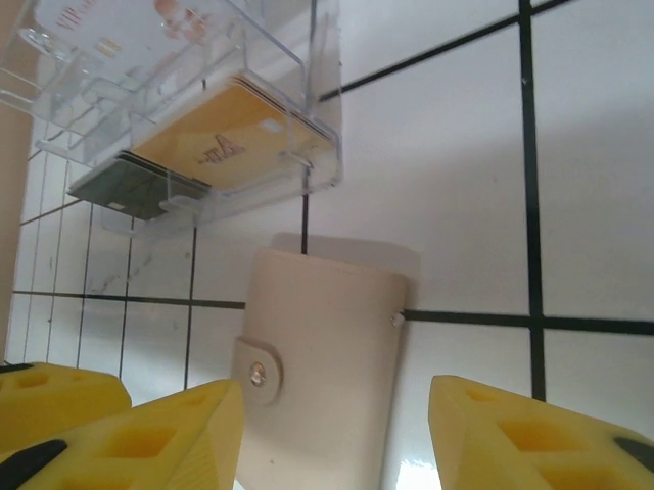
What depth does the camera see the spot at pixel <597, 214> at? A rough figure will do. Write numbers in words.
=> Eleven centimetres.
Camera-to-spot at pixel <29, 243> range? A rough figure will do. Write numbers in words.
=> Fifty-six centimetres.
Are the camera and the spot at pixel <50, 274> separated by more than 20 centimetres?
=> Yes.
